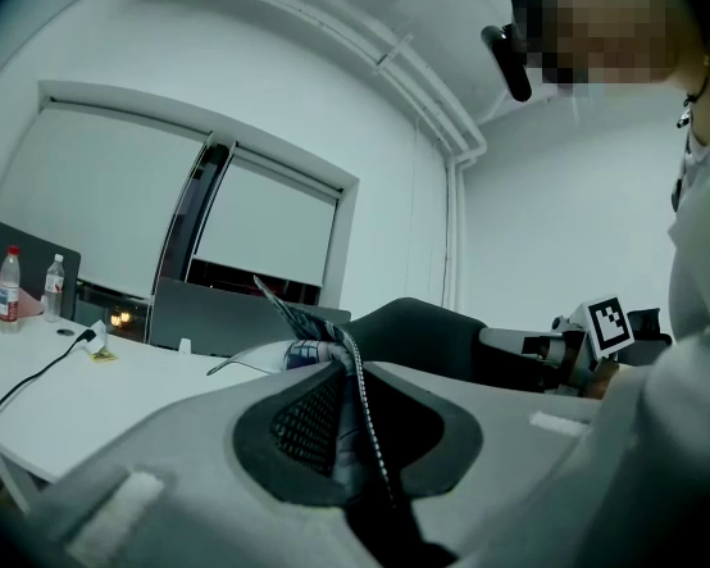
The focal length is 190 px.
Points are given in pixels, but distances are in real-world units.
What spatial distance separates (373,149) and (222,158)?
0.948 m

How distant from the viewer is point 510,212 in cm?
149.7

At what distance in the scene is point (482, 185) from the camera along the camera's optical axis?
173.1 cm

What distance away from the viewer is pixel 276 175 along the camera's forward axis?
3.085ft

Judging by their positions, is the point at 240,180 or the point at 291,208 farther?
the point at 291,208

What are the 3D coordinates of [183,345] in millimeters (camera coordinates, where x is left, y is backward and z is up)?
(582, -519, -223)

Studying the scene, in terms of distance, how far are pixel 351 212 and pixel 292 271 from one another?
46.7 centimetres

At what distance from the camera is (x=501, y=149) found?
5.128 ft

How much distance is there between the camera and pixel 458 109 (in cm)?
119.4

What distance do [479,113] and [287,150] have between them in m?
2.137

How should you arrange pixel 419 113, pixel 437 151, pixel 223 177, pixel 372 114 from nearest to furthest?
1. pixel 223 177
2. pixel 372 114
3. pixel 419 113
4. pixel 437 151

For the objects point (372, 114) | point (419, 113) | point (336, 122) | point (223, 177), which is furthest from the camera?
point (419, 113)

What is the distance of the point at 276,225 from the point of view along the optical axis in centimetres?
95.5

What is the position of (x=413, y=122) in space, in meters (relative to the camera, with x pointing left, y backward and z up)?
(-0.586, -1.488, 1.554)

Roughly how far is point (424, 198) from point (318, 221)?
3.172ft

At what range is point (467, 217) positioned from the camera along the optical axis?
183.4 cm

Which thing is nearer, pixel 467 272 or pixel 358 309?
pixel 358 309

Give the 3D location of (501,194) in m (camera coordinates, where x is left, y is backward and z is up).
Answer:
(-1.484, -1.570, 0.872)

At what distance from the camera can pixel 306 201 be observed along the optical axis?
1060mm

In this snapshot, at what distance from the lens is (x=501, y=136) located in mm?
1557

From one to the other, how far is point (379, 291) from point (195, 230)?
1035mm

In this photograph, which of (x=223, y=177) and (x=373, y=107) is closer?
(x=223, y=177)

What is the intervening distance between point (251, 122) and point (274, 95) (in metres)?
0.262
